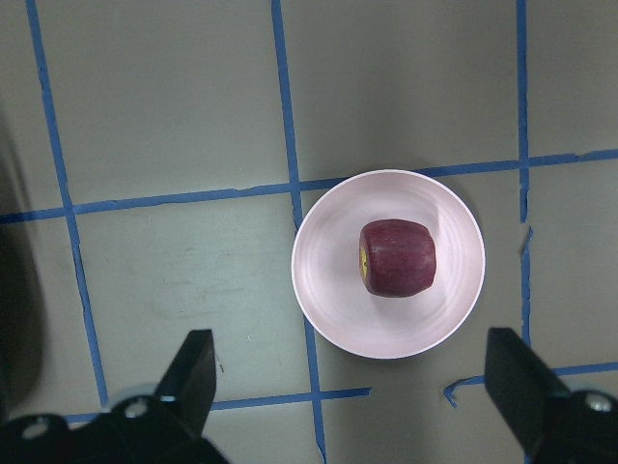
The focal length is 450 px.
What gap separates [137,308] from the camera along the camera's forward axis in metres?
0.495

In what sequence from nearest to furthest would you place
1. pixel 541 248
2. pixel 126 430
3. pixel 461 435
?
pixel 126 430 < pixel 541 248 < pixel 461 435

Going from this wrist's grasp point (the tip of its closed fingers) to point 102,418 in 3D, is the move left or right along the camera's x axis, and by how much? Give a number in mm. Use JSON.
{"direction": "left", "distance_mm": 58}

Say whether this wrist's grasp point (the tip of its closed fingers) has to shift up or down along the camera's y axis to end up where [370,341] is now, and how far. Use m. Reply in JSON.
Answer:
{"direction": "down", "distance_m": 0.081}

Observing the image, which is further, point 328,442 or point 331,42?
point 328,442

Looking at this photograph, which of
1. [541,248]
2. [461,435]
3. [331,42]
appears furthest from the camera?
[461,435]

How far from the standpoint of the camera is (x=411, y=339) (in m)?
0.484

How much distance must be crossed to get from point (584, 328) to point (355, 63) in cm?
38.3

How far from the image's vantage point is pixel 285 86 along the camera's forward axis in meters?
0.458

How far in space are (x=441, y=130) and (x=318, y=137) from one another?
128mm

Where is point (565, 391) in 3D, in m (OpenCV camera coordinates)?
(0.061, 0.039, 0.110)

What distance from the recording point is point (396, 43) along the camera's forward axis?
1.483ft

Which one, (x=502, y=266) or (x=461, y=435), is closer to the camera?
(x=502, y=266)

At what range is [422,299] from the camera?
1.610 ft

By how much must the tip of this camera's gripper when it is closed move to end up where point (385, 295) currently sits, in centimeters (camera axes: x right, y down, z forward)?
(5.4, 2.3, 26.7)

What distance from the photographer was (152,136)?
0.465m

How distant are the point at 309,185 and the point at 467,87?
7.46 inches

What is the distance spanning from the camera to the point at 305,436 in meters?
0.522

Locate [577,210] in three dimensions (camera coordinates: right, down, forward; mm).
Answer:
(278, -21, 481)

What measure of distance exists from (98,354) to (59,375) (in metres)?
0.053

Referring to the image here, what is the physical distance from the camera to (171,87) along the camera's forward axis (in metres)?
0.457

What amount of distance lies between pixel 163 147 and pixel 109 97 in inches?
2.85

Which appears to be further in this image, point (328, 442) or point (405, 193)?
point (328, 442)

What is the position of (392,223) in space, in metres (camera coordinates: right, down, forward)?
(0.071, -0.006, 0.425)

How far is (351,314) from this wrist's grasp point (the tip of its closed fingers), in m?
0.338

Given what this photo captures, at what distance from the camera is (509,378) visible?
12.8 centimetres

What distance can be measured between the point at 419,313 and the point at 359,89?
0.806ft
